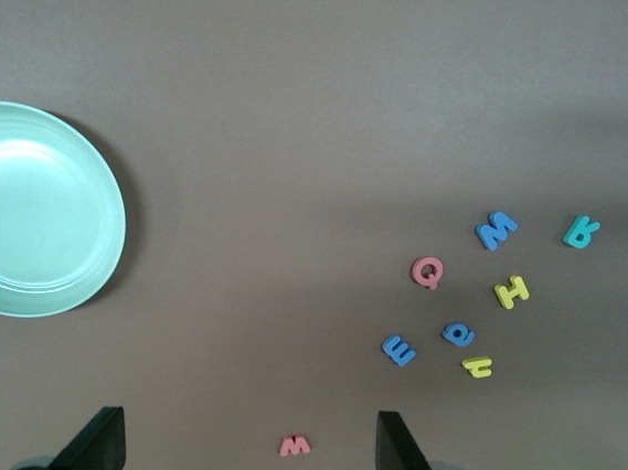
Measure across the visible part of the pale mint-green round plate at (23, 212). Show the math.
Real size ≈ 19.6 cm
Opposite edges: (23, 105), (23, 316)
Apparent size = 316 − 105 = 211 px
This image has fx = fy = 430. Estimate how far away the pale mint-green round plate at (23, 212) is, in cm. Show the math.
Depth = focal length × real size / apparent size = 430 × 19.6 / 211 = 39.9 cm
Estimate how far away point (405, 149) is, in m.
0.434
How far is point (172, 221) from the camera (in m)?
0.431
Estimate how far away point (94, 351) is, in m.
0.463
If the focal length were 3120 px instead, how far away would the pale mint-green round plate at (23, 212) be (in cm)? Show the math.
Depth = focal length × real size / apparent size = 3120 × 19.6 / 211 = 289.8 cm
